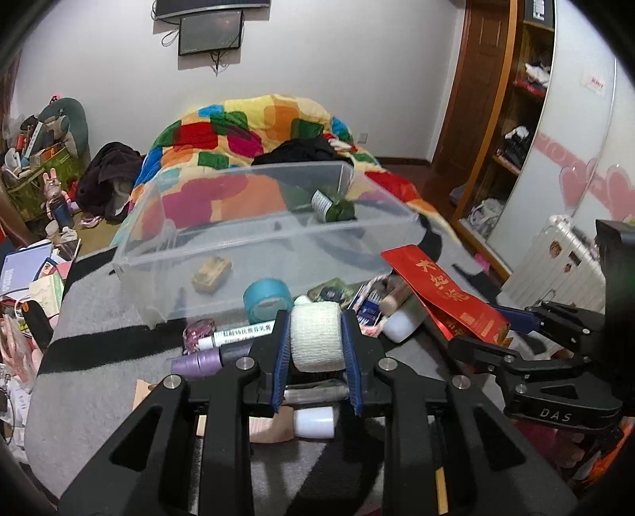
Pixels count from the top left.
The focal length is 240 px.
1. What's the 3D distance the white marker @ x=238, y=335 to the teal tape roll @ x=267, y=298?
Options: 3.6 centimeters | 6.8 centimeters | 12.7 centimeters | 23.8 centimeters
3.6 centimeters
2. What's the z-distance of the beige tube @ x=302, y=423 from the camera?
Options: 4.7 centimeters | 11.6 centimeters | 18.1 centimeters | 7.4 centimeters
11.6 centimeters
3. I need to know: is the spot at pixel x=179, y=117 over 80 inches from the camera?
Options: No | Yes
No
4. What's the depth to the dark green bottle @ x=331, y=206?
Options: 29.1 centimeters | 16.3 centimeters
29.1 centimeters
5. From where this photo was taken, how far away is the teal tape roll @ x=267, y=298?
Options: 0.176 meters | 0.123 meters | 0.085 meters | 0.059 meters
0.176 meters
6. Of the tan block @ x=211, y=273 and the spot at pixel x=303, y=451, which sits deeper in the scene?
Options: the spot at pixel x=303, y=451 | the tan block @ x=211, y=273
the tan block @ x=211, y=273
